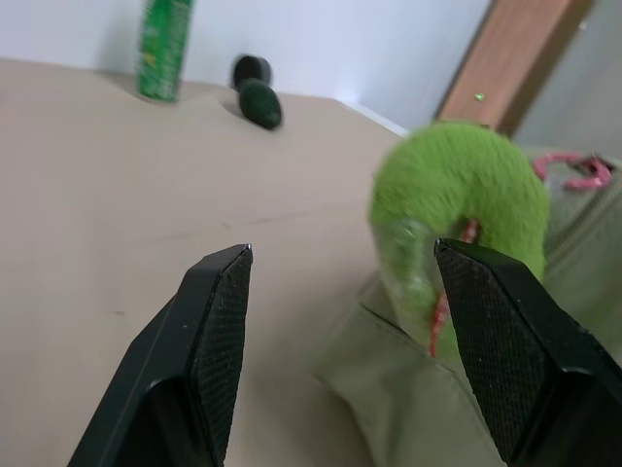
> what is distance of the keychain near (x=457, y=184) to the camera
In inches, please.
I'd estimate 4 inches.
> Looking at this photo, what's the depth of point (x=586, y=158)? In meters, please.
Estimated at 0.13 meters.
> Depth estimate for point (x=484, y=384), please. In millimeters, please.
I'd estimate 77 millimeters.
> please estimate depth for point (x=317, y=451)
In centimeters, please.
Maybe 17 centimeters.
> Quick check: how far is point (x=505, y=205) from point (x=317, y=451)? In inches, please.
Roughly 5 inches in a straight line.
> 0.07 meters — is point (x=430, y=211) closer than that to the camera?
No
